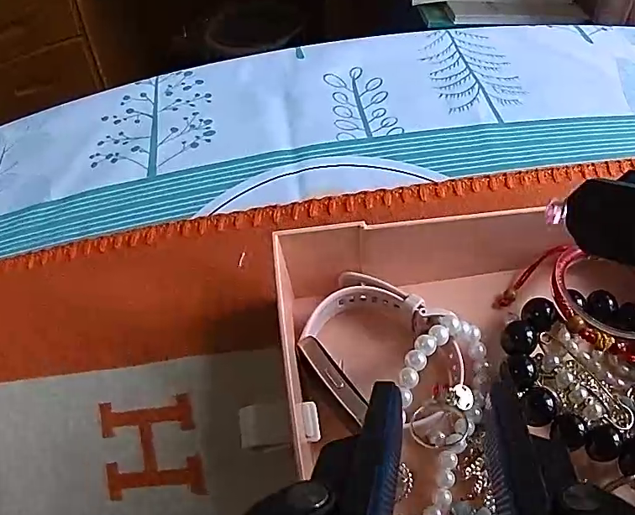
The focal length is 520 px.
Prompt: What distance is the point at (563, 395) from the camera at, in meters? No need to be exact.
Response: about 0.18 m

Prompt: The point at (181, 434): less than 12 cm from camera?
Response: no

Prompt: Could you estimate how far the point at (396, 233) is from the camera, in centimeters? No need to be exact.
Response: about 20 cm

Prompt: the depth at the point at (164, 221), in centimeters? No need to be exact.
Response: about 27 cm

